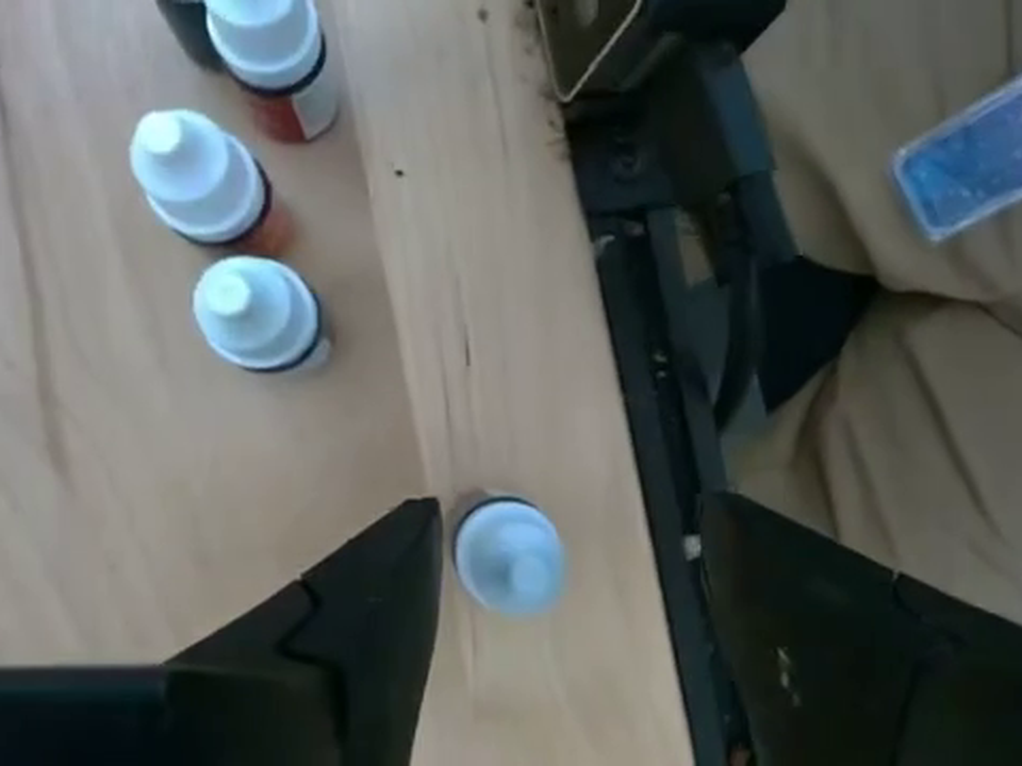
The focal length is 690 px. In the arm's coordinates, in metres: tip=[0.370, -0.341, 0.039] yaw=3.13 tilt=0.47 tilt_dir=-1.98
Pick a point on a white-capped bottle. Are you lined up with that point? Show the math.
White-capped bottle: at (267, 35)
Spot straight below the gripper: (516, 494)
Offset right in the image ≈ -0.047 m
Offset up in the image ≈ 0.073 m
Image right, in the arm's axes = (cos(yaw), sin(yaw)) = (cos(3.13), sin(3.13)) = (-1.000, 0.012)
Image up, in the arm's axes = (-sin(yaw), cos(yaw)) = (-0.012, -1.000)
Move = offset right · image right + offset up · image up = -0.047 · (-1.000, 0.012) + 0.073 · (-0.012, -1.000) = (0.046, -0.074) m
Target = tip + move = (0.370, -0.341) + (0.046, -0.074) = (0.416, -0.415) m
Length of the move = √(0.046² + (-0.074)²) = 0.087 m
Lined up (within 0.02 m)? 0.087 ≥ 0.02, so no
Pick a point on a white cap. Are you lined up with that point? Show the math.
White cap: at (194, 169)
Spot straight below the gripper: (516, 494)
Offset right in the image ≈ -0.056 m
Offset up in the image ≈ 0.050 m
Image right, in the arm's axes = (cos(yaw), sin(yaw)) = (cos(3.13), sin(3.13)) = (-1.000, 0.012)
Image up, in the arm's axes = (-sin(yaw), cos(yaw)) = (-0.012, -1.000)
Move = offset right · image right + offset up · image up = -0.056 · (-1.000, 0.012) + 0.050 · (-0.012, -1.000) = (0.055, -0.051) m
Target = tip + move = (0.370, -0.341) + (0.055, -0.051) = (0.425, -0.392) m
Length of the move = √(0.055² + (-0.051)²) = 0.075 m
Lined up (within 0.02 m)? 0.075 ≥ 0.02, so no
